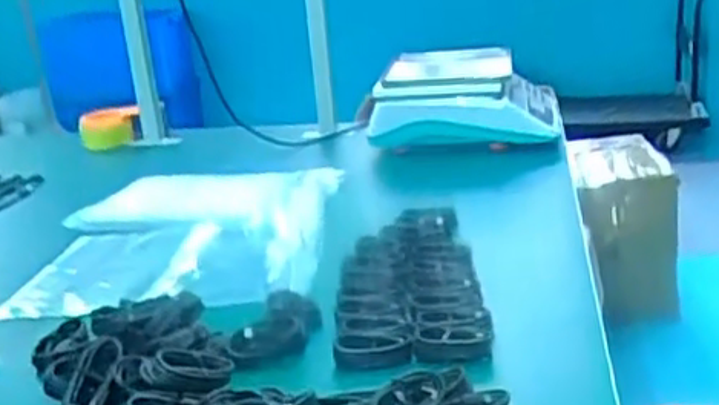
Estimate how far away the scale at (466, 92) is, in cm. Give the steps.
Edges: (369, 100), (554, 94)
True size ≈ 31.8 cm
Size in pixels = sqrt((554 - 369)^2 + (100 - 94)^2) = 185 px
Focal length ≈ 890 px
Depth = focal length * true size / size in pixels = 890 * 31.8 / 185 = 153.0 cm
